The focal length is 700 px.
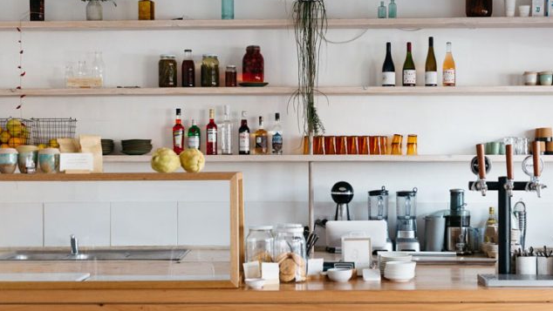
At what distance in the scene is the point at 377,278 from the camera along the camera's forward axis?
99.7 inches

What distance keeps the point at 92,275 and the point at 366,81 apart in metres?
2.43

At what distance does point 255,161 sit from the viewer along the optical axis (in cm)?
445

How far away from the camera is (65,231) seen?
291 cm

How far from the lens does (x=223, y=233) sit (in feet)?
8.24

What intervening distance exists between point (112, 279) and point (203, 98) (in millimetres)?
2151

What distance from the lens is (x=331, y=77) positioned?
4.47 m

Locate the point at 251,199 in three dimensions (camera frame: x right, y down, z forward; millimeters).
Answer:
(-158, 286, 4528)

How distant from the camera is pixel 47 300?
2.45 metres

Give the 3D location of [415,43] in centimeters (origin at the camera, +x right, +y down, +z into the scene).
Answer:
(88, -71, 441)

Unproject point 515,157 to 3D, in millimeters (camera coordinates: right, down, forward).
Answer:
(1449, 10, 4198)

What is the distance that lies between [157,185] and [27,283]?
950mm

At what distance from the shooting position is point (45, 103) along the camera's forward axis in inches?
180

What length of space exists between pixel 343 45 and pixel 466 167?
110 cm

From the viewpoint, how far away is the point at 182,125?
4507 millimetres

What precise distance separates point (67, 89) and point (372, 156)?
1.90 m

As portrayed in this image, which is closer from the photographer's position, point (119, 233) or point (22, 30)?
point (119, 233)

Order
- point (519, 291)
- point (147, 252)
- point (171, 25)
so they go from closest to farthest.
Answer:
1. point (519, 291)
2. point (147, 252)
3. point (171, 25)

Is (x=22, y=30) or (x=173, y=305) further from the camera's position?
(x=22, y=30)

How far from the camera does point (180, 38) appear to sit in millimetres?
4529

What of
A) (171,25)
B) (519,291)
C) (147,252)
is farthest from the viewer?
(171,25)

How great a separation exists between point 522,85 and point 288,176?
1555 millimetres
